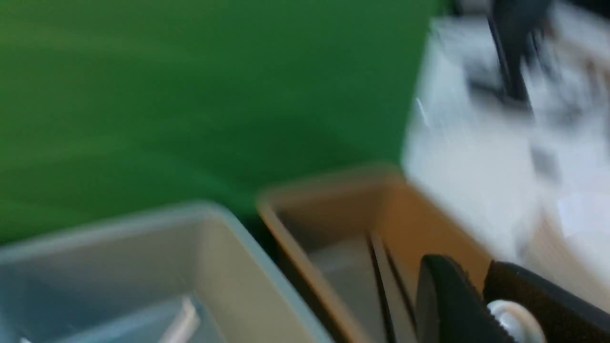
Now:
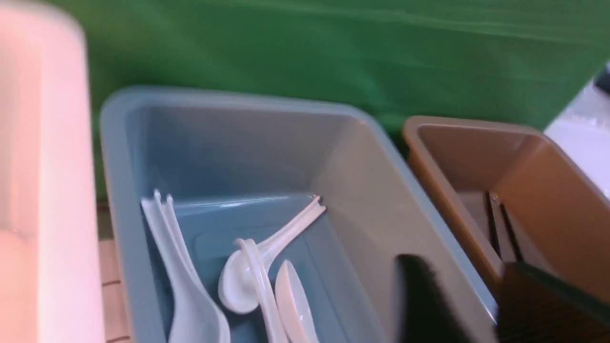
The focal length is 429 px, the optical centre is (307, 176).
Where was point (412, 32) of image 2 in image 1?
[232, 136]
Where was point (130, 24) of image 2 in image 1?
out of view
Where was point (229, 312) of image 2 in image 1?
out of view
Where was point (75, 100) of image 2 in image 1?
out of view
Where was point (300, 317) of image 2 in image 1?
out of view
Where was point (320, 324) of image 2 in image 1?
out of view
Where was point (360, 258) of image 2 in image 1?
out of view
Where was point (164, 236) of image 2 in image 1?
out of view
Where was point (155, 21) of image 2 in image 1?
out of view
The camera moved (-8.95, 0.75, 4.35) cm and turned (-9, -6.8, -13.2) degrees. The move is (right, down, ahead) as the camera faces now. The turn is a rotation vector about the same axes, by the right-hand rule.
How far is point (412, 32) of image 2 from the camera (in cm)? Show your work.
In image 1: (232, 136)
Lens distortion: small
Corrected for the turn = (232, 136) rotated by (9, 6.8, 13.2) degrees = (301, 57)
Shift in x = 301 - 412 = -111 px
Pixels from centre = 301 - 307 = -6 px
Depth = (focal length · move right - pixels from centre · move ahead) / shift = (429 · (-8.95) - (-6) · 4.35) / (-111) = (-3839.55 - (-26.1)) / (-111) = -3813.45 / (-111) = 34.4 cm
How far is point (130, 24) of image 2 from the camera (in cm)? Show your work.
In image 1: out of view, so can't triangulate
Depth ≈ 27.2 cm
